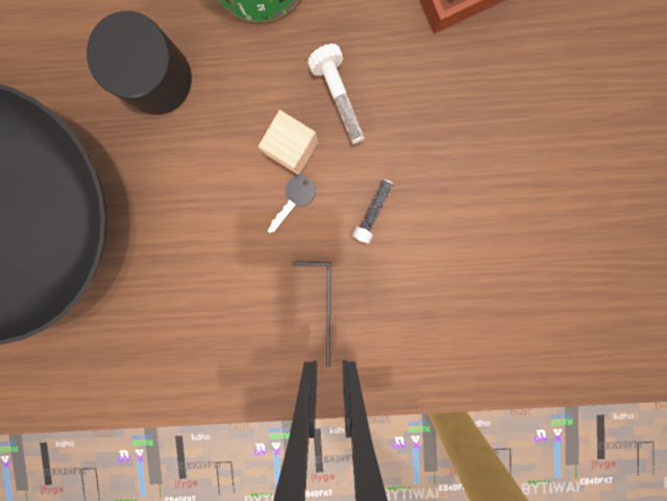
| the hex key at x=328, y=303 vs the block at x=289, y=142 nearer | the block |
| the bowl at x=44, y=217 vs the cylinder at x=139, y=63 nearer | the cylinder |
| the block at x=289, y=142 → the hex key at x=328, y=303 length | 0.121 meters |
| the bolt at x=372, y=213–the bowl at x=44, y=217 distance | 0.252 meters |
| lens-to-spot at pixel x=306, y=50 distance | 0.244 meters |
